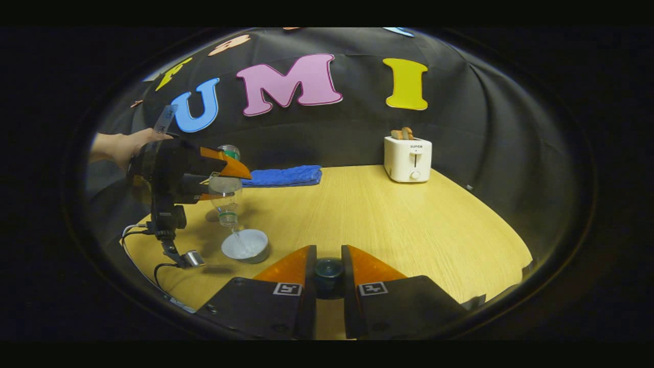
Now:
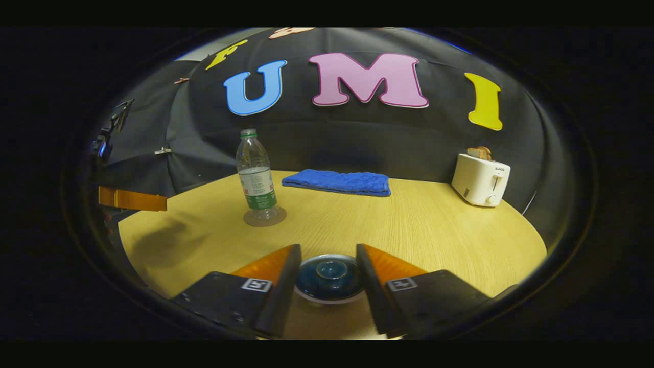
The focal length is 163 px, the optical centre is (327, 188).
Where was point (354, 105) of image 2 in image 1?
[277, 110]
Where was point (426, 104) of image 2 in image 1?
[340, 98]
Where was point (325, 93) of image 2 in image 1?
[252, 105]
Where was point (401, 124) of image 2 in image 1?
[322, 120]
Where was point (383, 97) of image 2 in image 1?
[300, 99]
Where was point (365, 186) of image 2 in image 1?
[296, 178]
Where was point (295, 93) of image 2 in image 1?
[231, 106]
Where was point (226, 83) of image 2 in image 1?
[172, 103]
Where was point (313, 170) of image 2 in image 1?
[260, 170]
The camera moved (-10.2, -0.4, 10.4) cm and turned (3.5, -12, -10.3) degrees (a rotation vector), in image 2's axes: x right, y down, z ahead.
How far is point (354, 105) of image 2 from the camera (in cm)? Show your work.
Same point in image 1: (277, 110)
Lens distortion: too large to triangulate
Depth ≈ 50.5 cm
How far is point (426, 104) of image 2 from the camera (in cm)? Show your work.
Same point in image 1: (340, 98)
Lens distortion: too large to triangulate
Depth ≈ 41.6 cm
